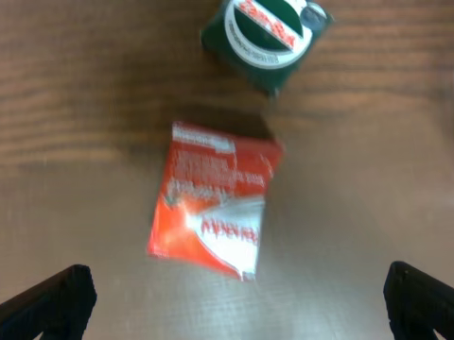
What lateral correction lines the TCP up with the dark green Zam-Buk ointment box seen at <262, 33> (m)? Just the number. Use signs: + is right. Answer: 0.019
How far must the jaws travel forward to reach the level of the dark green Zam-Buk ointment box seen at <262, 33> (m)? Just the number. Answer: 0.141
